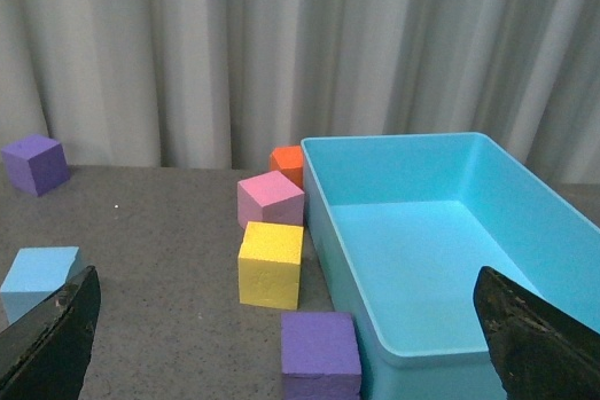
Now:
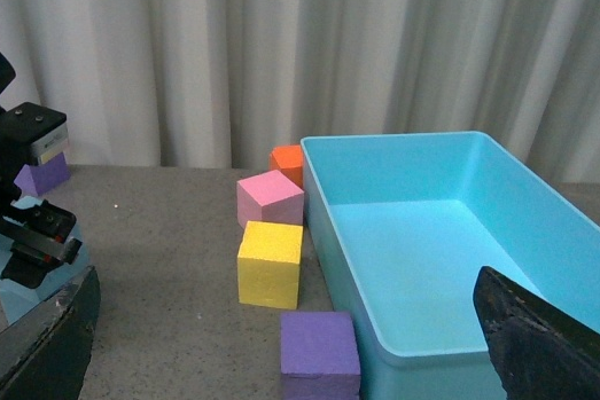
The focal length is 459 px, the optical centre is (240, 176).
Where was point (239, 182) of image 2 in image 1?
[239, 183]
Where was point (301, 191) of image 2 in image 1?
[301, 192]
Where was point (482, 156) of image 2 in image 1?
[481, 157]
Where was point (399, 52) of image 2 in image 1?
[399, 53]
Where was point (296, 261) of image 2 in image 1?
[297, 262]
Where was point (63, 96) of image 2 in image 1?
[64, 97]
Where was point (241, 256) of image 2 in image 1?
[242, 256]
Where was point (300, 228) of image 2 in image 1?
[300, 229]
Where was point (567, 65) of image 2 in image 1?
[566, 67]
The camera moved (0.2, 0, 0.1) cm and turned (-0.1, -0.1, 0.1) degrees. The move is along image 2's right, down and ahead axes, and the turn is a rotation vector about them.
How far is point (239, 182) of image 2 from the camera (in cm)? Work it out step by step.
In image 1: (239, 183)
Lens distortion: small
With the camera's turn undone = (239, 183) rotated by (0.1, 0.1, -0.1) degrees = (240, 182)
Disparity in x = 240 - 239 = 1 px, too small to triangulate
Estimated depth ≈ 54.8 cm
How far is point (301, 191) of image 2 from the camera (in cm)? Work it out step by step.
In image 1: (301, 192)
Lens distortion: small
With the camera's turn undone = (301, 192) rotated by (0.1, 0.1, -0.1) degrees = (302, 191)
Disparity in x = 302 - 301 = 1 px, too small to triangulate
Estimated depth ≈ 52.7 cm
